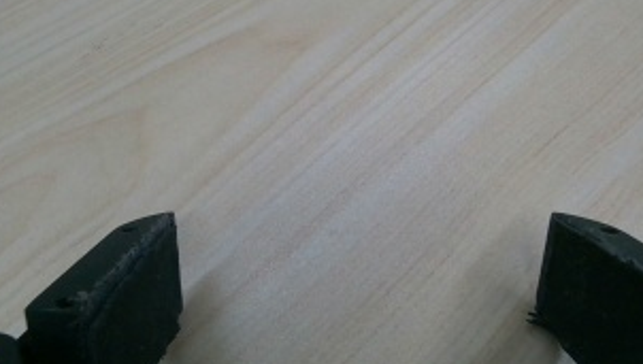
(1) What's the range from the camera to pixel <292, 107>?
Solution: Roughly 0.136 meters from the viewpoint.
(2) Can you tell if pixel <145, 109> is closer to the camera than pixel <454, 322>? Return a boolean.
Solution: false
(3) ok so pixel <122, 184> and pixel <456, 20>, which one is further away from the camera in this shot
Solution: Pixel <456, 20>.
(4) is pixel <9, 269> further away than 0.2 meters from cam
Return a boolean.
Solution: false
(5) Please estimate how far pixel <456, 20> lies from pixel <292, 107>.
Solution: Around 0.064 meters.
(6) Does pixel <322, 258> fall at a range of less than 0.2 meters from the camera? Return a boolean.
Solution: true
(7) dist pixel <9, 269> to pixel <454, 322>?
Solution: That's roughly 0.108 meters.
